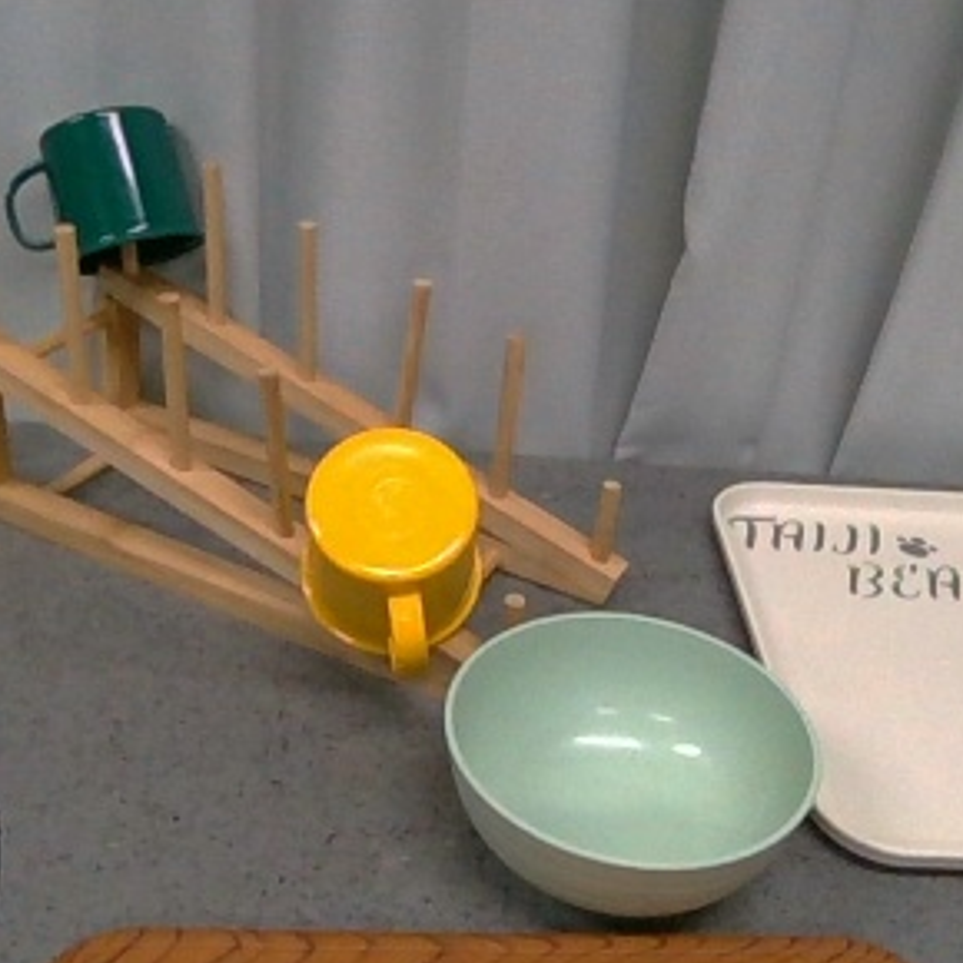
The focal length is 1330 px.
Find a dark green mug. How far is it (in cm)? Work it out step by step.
Pixel: (111, 184)
Edge pixels: (90, 114), (111, 265)
Size in the image = sqrt((111 - 90)^2 + (265 - 114)^2) = 152 px
True size: about 7.4 cm
Depth = focal length * true size / size in the image = 1330 * 7.4 / 152 = 64.8 cm
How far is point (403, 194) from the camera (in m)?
0.693
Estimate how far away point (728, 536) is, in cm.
69.6
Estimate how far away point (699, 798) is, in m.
0.518
